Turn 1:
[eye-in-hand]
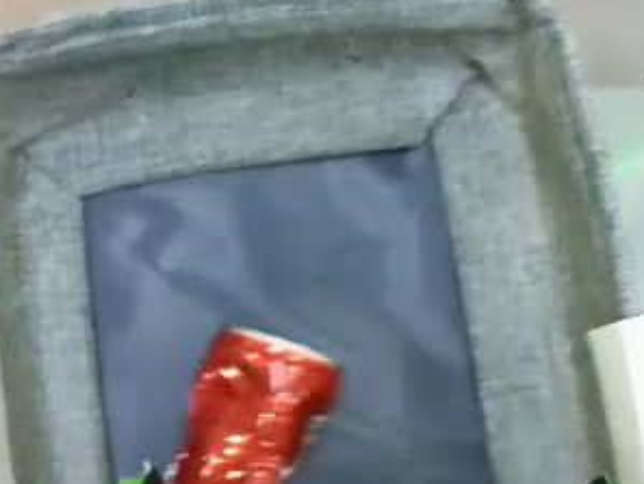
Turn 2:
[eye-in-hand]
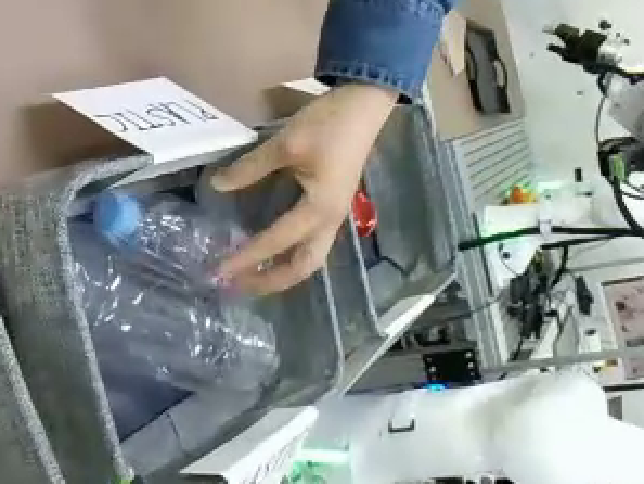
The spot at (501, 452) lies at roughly 82.2 cm from the camera.
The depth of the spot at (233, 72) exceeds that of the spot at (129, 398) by 21.3 cm.
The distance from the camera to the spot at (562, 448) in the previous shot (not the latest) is 23.7 cm.
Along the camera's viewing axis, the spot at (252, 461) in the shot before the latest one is 24.2 cm out.
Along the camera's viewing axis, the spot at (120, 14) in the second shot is 59.9 cm out.
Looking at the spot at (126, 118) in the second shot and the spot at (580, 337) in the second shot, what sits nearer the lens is the spot at (126, 118) in the second shot.
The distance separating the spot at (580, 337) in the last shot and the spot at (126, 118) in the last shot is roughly 227.8 cm.
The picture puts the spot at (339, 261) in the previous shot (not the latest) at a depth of 27.5 cm.
